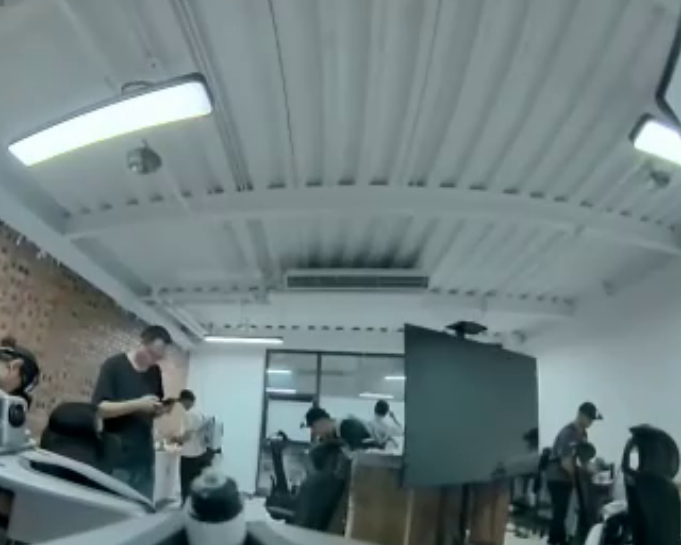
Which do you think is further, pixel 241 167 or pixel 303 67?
pixel 241 167

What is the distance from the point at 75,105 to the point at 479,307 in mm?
4433

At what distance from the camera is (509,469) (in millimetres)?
1651

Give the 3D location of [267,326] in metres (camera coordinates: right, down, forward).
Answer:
(-1.018, 0.755, 4.490)

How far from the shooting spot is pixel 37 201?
193.3 cm

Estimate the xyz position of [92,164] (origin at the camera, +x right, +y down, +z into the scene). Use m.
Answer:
(-1.712, -0.910, 1.924)

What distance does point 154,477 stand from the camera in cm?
144.5

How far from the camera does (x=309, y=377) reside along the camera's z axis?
4.29m

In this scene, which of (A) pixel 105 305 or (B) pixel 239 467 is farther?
(B) pixel 239 467

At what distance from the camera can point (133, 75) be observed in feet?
4.82

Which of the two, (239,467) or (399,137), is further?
(239,467)

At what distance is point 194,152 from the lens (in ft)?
6.75

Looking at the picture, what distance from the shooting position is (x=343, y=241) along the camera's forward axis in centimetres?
317.9

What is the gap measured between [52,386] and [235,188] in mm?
2305

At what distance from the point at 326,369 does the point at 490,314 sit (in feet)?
7.53

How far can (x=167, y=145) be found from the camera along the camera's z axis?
1.95m

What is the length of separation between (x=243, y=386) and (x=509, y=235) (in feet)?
12.00
